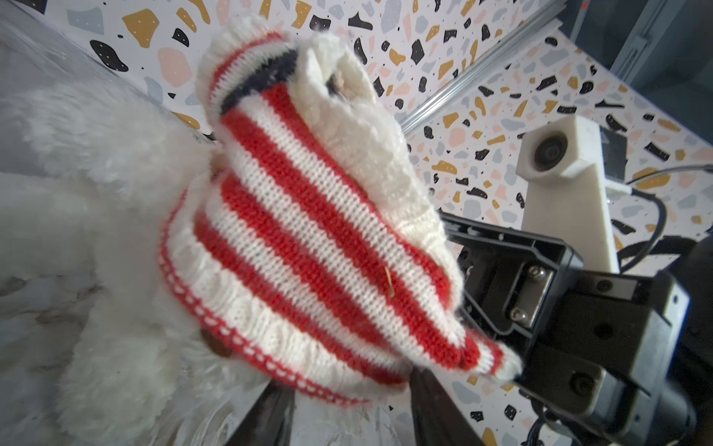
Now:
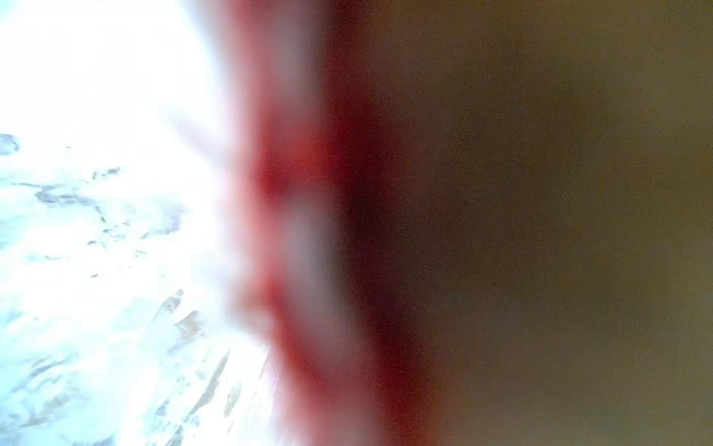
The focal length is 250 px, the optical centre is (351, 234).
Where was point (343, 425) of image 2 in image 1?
moved
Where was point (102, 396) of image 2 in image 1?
out of view
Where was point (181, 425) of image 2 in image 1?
out of view
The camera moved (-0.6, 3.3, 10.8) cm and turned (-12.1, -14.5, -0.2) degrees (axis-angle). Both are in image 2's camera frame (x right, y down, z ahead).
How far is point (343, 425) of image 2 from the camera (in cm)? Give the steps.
In image 1: it moved, so can't triangulate
Depth by eye ≈ 6.5 cm
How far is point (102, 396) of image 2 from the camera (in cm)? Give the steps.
In image 1: out of view, so can't triangulate
Depth by eye ≈ 12.3 cm
